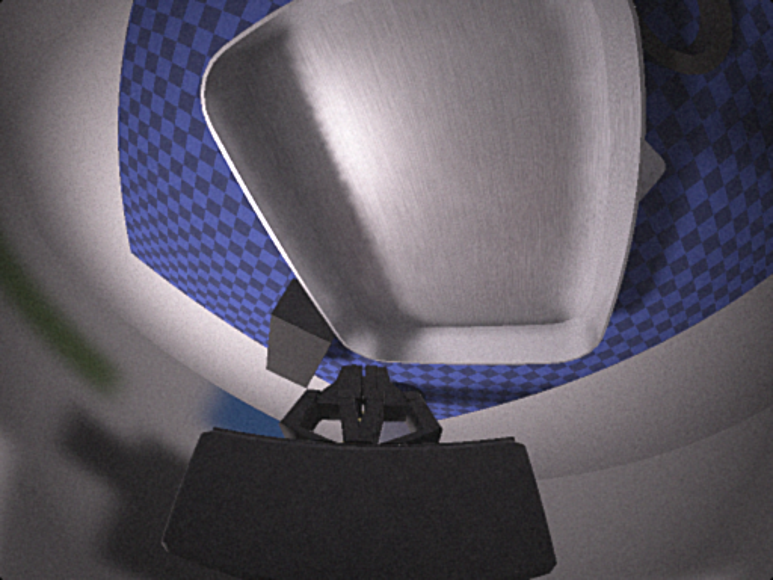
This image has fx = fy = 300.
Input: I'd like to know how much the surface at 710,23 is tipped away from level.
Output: around 90 deg
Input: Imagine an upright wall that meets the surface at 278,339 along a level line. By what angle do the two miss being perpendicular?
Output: around 0 deg
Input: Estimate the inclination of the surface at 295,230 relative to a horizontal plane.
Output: around 90 deg
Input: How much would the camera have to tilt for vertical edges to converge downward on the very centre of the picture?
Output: around 49 deg
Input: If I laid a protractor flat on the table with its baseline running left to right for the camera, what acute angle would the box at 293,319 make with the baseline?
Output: around 67 deg
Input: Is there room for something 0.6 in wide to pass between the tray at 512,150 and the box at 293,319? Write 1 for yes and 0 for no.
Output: 0
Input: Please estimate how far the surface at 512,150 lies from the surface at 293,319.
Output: around 11.1 in
